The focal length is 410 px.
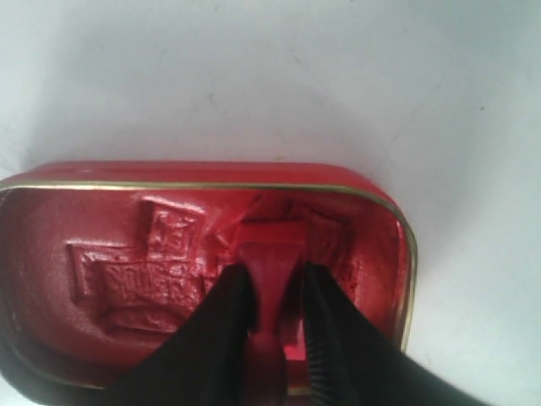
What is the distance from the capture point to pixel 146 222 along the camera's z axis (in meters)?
0.134

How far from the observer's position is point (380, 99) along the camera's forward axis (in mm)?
123

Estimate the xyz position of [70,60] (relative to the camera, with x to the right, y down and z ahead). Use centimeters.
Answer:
(-5.8, -3.6, 12.3)

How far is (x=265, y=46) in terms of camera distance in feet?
0.391

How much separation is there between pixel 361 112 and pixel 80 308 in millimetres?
114

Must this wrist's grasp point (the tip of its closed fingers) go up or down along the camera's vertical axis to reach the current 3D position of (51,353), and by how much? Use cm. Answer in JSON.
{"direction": "down", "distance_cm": 2.8}

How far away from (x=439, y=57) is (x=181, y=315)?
4.55 inches

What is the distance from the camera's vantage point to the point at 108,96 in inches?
4.95

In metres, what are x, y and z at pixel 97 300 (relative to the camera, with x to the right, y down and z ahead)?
(-0.059, 0.040, 0.144)

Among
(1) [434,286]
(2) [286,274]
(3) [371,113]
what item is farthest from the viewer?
(1) [434,286]

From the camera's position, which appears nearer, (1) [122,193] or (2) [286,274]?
(2) [286,274]

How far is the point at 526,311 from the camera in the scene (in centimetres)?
15.0

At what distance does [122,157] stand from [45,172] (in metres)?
0.022

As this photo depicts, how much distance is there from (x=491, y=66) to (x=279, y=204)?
2.86 inches

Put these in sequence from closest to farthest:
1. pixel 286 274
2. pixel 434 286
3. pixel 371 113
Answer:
pixel 286 274, pixel 371 113, pixel 434 286

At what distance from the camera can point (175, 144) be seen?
130 mm

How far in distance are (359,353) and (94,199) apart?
0.309 feet

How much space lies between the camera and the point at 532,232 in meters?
0.139

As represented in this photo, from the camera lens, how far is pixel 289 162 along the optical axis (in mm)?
131

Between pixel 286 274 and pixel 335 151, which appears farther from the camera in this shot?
pixel 335 151

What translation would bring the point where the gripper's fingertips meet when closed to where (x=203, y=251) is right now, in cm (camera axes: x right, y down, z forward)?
(-2.3, -1.0, 1.7)

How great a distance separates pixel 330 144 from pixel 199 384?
0.083m

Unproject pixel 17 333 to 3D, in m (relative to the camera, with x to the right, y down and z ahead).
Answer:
(-0.086, 0.051, 0.143)

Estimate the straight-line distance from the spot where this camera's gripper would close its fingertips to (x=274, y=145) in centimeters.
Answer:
4.5

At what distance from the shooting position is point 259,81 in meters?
0.123

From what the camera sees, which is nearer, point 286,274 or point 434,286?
point 286,274

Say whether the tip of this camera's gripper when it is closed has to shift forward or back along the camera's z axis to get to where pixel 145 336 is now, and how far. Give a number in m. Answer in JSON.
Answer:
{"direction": "forward", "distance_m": 0.028}
